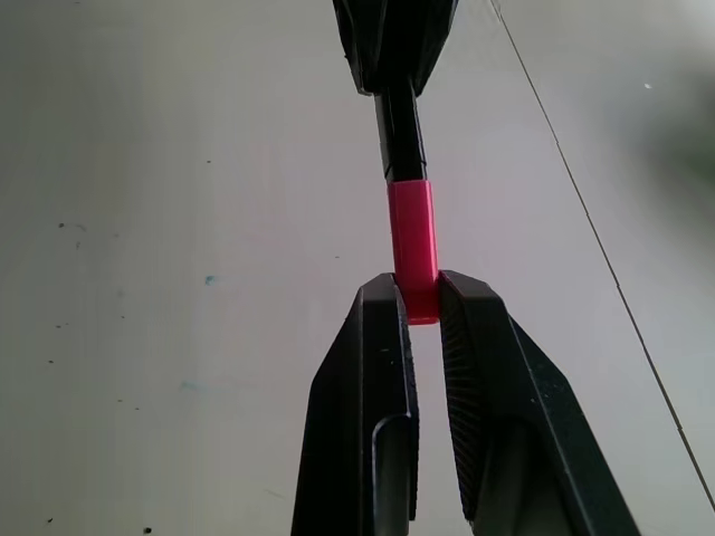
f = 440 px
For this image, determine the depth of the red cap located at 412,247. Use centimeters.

Approx. 9.9 centimeters

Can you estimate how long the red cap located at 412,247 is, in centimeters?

Approx. 3.3 centimeters

